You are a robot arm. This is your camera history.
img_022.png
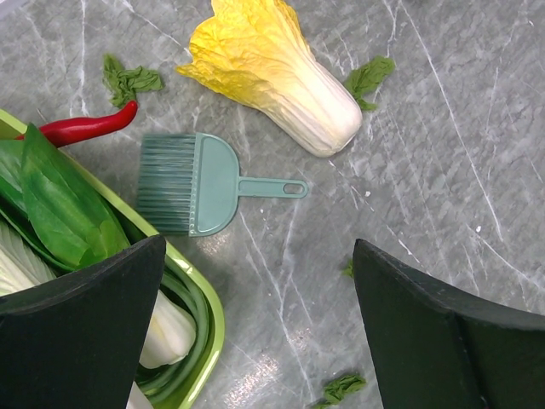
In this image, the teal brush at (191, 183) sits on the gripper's left.
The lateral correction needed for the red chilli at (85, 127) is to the left.
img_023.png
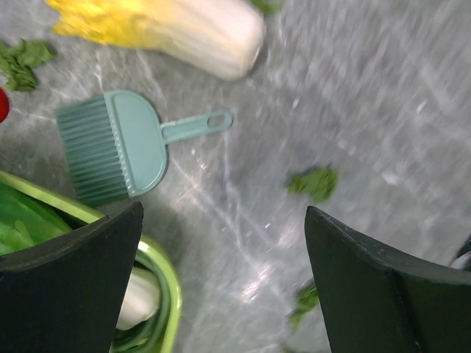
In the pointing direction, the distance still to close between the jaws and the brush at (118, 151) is 6 in.
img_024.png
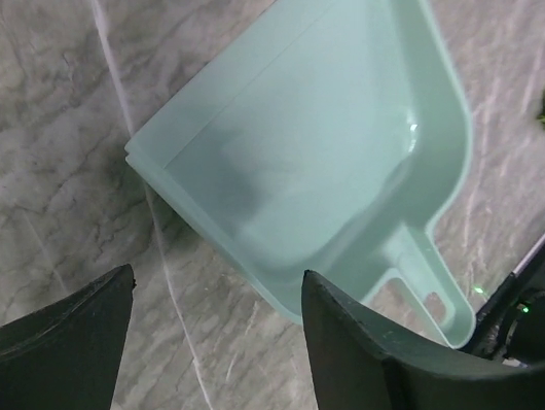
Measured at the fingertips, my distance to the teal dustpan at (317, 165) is 3 in.
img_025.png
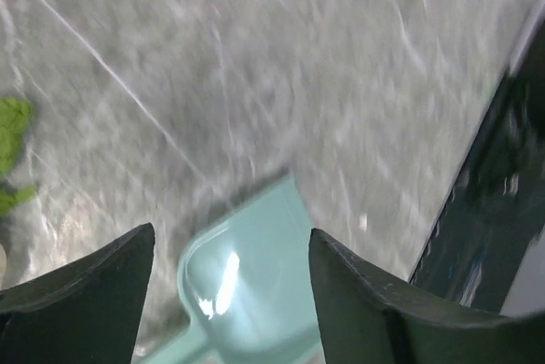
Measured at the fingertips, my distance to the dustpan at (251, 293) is 7 in.
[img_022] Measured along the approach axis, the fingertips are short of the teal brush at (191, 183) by 7 in.
